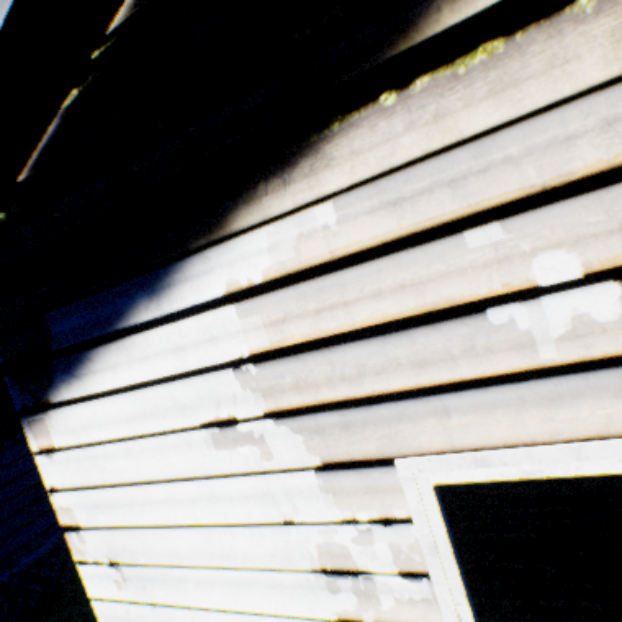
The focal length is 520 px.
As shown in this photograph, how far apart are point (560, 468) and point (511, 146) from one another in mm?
961

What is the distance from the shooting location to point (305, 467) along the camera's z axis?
204cm

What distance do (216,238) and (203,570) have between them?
1.59 metres

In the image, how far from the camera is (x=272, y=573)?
223 centimetres

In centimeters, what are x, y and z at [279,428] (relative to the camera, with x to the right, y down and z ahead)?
(-13, 47, 205)

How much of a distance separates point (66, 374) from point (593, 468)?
2258mm

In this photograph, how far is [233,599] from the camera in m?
2.37

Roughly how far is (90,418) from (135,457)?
31 cm

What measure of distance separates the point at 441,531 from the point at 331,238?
42.9 inches

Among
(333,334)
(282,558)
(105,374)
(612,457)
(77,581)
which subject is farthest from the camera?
(77,581)

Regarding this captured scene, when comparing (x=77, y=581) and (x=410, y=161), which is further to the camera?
(x=77, y=581)

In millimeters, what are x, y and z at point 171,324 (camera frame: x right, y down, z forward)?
(-596, 62, 2168)

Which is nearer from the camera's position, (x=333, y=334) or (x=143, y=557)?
(x=333, y=334)

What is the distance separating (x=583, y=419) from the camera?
5.25ft

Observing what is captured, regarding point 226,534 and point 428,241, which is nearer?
point 428,241

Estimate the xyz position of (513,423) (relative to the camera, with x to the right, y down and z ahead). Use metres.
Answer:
(0.62, 0.35, 1.68)

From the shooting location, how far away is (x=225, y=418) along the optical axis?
7.07ft

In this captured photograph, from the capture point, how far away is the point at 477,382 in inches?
66.9

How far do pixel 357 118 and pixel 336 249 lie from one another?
411mm

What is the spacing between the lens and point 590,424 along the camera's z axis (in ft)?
5.23

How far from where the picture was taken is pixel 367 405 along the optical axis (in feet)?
6.14

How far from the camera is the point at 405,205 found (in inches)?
66.0

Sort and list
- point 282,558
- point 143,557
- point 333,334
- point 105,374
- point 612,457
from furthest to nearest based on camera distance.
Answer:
point 143,557 → point 105,374 → point 282,558 → point 333,334 → point 612,457
